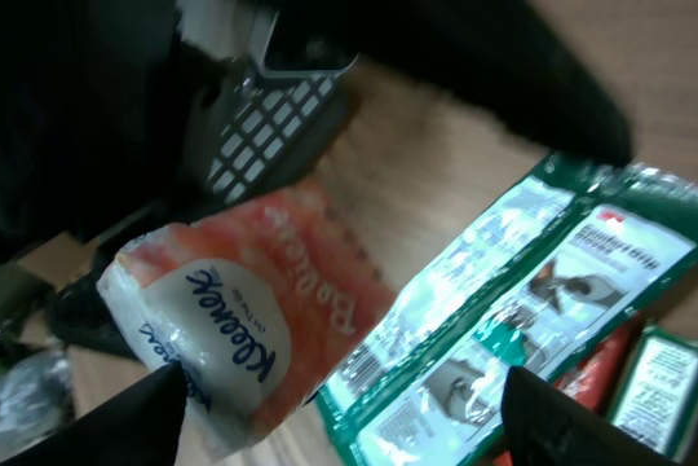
Input: A vertical line starts at the photo's centre and slides sideways. To reach a side edge without ever crossing the long green plastic pack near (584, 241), which way should it slide, right or left?
Output: left
Input: Suppose the green package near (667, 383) were carried across to the other side of the gripper. Would the gripper then be to the left of it, as the camera sees it?
Output: no
Input: In a coordinate system for this image where y increases upward, would the green package get a lower y value than the long green plastic pack?
Output: yes
Input: After a quarter turn clockwise of the image, which of the long green plastic pack or the green package lies closer to the left edge?
Output: the green package
